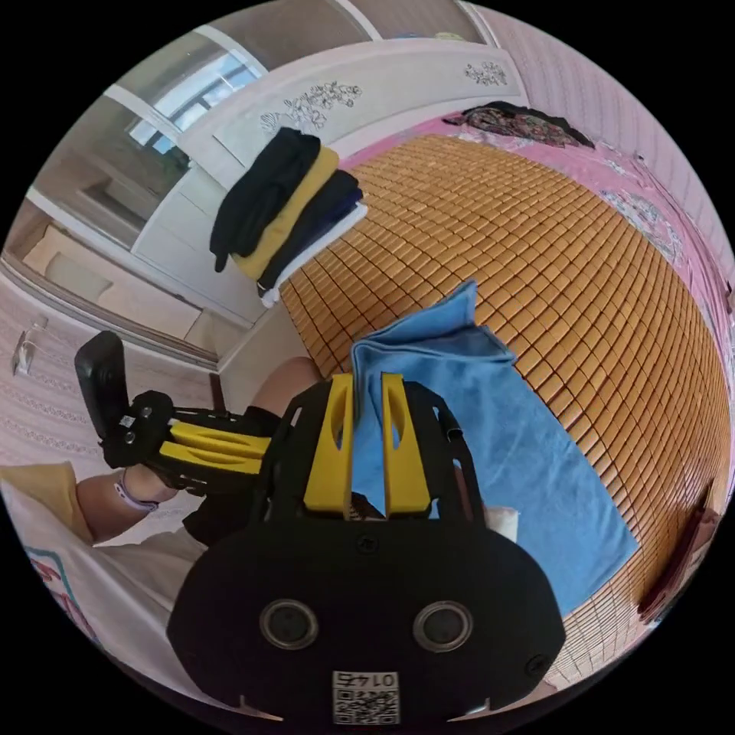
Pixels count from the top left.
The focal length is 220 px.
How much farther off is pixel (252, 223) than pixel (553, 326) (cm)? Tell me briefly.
Taking pixel (553, 326) as the reference, pixel (252, 223) is farther away by 7 centimetres.
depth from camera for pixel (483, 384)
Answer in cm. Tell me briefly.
The distance between the lens and pixel (483, 384) is 23 centimetres.
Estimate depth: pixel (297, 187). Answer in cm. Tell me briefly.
Looking through the camera, pixel (297, 187) is about 28 centimetres away.
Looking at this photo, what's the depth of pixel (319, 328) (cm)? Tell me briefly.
The camera sees pixel (319, 328) at a depth of 38 centimetres.
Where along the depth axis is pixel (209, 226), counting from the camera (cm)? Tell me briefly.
Pixel (209, 226) sits 64 centimetres from the camera.
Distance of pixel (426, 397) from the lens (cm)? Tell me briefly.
Looking through the camera, pixel (426, 397) is about 10 centimetres away.
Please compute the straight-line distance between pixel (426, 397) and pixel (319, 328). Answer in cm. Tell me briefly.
The Euclidean distance from pixel (426, 397) to pixel (319, 328) measures 32 centimetres.
